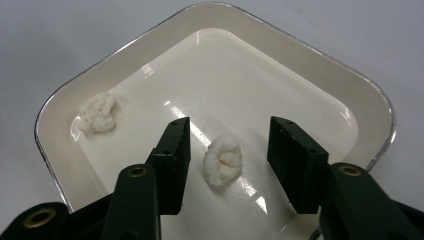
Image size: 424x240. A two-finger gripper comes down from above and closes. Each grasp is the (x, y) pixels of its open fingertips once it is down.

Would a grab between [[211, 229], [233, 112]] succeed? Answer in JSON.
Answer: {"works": true}

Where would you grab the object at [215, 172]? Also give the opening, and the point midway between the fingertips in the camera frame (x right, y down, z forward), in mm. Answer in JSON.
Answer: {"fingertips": [[213, 219], [229, 118]], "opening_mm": 54, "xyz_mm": [6, 22, 112]}

